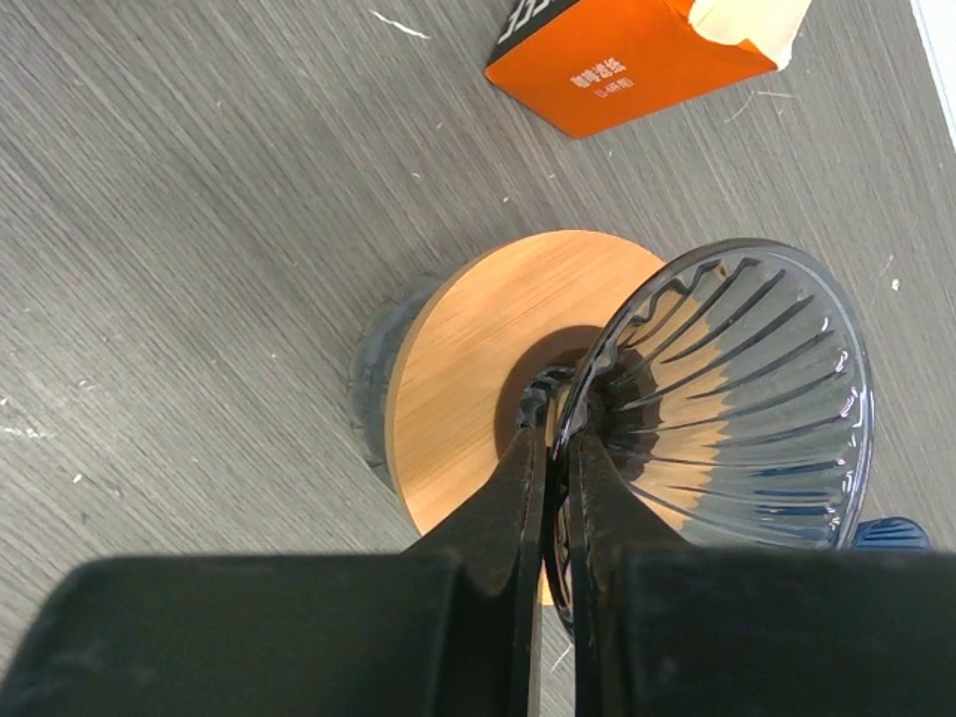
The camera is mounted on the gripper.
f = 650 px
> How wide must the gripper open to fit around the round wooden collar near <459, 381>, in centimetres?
3.8 cm or so.
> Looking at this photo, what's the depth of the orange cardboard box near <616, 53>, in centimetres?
Its depth is about 22.5 cm.
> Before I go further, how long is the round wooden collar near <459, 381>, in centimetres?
Looks like 9.3 cm.
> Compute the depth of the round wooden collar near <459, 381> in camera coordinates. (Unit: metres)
0.185 m, roughly.
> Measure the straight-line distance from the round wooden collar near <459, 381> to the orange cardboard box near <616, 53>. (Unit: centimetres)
That's roughly 13.0 cm.
